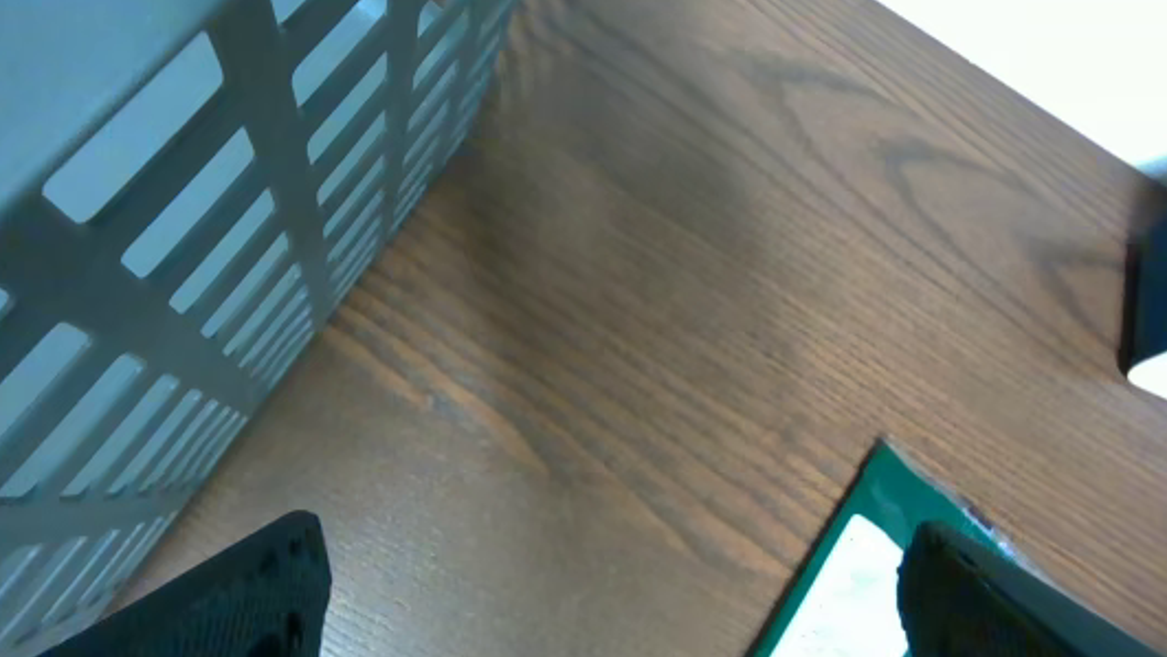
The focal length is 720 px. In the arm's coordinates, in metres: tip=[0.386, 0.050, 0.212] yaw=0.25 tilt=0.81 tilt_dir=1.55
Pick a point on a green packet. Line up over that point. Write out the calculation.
Green packet: at (831, 644)
Going straight down, the gripper lands at: (462, 543)
Error right in the picture: about 0.166 m
Error up in the picture: about -0.044 m
Picture right, in the arm's axes = (cos(yaw), sin(yaw)) = (cos(0.25), sin(0.25)) = (0.969, 0.247)
Picture up, in the arm's axes = (-sin(yaw), cos(yaw)) = (-0.247, 0.969)
Move = error right * picture right + error up * picture up = 0.166 * (0.969, 0.247) + (-0.044) * (-0.247, 0.969) = (0.172, -0.002) m
New position = tip + move = (0.386, 0.050) + (0.172, -0.002) = (0.558, 0.048) m
Length of the move = sqrt(0.172^2 + (-0.002)^2) = 0.172 m
Lined up to begin with (within 0.02 m)? 0.172 >= 0.02, so no
